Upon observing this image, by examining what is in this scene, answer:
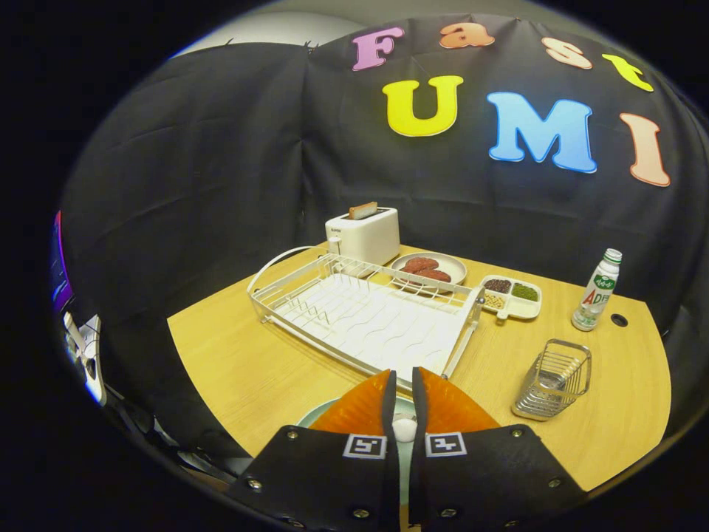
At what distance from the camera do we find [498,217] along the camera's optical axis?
679mm

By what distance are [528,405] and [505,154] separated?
30.41 inches

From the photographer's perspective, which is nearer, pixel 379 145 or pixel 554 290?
pixel 554 290

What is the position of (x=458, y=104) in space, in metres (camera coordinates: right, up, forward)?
(0.307, 0.647, 0.594)

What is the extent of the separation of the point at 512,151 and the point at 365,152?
1.838 feet

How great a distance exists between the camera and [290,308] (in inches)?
20.39

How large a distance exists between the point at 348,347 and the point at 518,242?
26.16 inches

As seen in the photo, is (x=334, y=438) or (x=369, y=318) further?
(x=369, y=318)

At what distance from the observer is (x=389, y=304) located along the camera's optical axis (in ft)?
1.61

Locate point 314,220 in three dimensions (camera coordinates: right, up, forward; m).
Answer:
(-0.198, 0.250, 1.150)

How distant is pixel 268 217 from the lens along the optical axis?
3.385ft

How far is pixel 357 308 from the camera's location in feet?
1.61

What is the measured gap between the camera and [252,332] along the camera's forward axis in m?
0.47

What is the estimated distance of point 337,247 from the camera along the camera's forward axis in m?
0.62

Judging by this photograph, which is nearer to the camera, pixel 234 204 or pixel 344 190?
pixel 234 204

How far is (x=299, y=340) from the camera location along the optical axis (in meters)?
0.43

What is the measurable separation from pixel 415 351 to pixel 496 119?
0.81 metres
